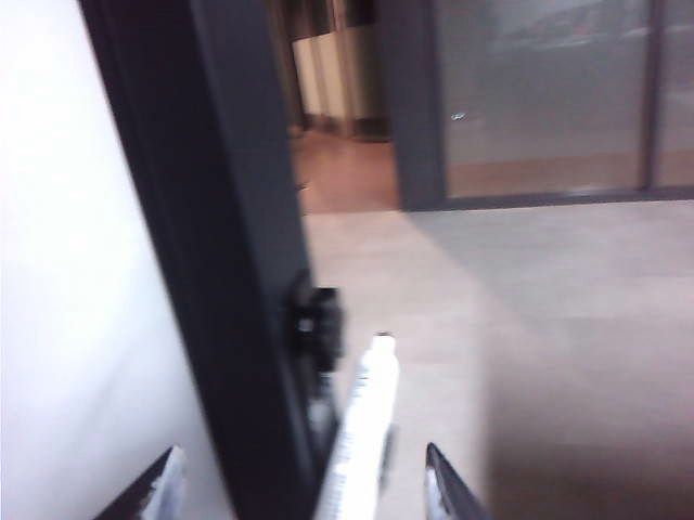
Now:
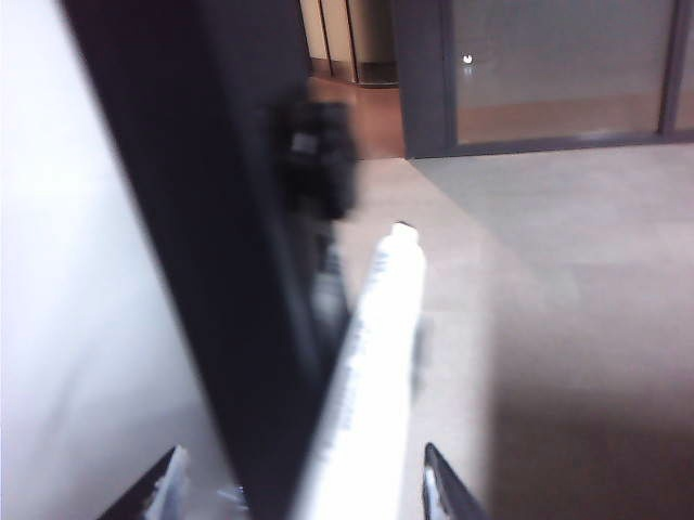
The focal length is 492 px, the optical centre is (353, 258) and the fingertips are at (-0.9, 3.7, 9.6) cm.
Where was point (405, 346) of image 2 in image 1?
[375, 456]
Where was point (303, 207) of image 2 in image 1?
[304, 357]
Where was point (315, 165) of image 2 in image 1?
[314, 339]
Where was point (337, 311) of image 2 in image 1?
[328, 417]
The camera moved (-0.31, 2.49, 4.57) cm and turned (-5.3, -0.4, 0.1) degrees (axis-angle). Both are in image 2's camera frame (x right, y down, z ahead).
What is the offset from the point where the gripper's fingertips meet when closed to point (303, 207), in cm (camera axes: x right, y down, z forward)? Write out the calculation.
In image 1: (304, 357)
Lens distortion: small
With the camera's turn undone = (304, 357) rotated by (5.3, 0.4, -0.1) degrees = (308, 310)
Parallax in y = 310 - 207 = 103 px
Pixels from centre = 310 - 258 = 52 px
Depth = (focal length × move down - pixels from centre × move ahead) / parallax = (492 × 2.49 - 52 × 4.57) / 103 = (1225.08 - 237.64) / 103 = 987.44 / 103 = 9.6 cm
Right of the camera = (x - centre x) × depth / focal length = (303 - 353) × 9.6 / 492 = -1.0 cm
Down from the camera = (y - centre y) × depth / focal length = (207 - 258) × 9.6 / 492 = -1.0 cm
From the fingertips = (right, down, depth) - fingertips = (-1.0, -1.0, 9.6) - (-0.9, 3.7, 9.6) = (-0.1, -4.7, 0.0) cm
Between the fingers? no
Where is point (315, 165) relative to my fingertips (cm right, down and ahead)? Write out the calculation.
In image 1: (314, 339)
Lens distortion: small
With the camera's turn undone = (314, 339) rotated by (5.3, 0.4, -0.1) degrees = (318, 293)
Parallax in y = 293 - 165 = 128 px
Pixels from centre = 293 - 258 = 35 px
Depth = (focal length × move down - pixels from centre × move ahead) / parallax = (492 × 2.49 - 35 × 4.57) / 128 = (1225.08 - 159.95) / 128 = 1065.13 / 128 = 8.3 cm
Right of the camera = (x - centre x) × depth / focal length = (315 - 353) × 8.3 / 492 = -0.6 cm
Down from the camera = (y - centre y) × depth / focal length = (165 - 258) × 8.3 / 492 = -1.6 cm
From the fingertips = (right, down, depth) - fingertips = (-0.6, -1.6, 8.3) - (-0.9, 3.7, 9.6) = (0.3, -5.3, -1.3) cm
Between the fingers? no
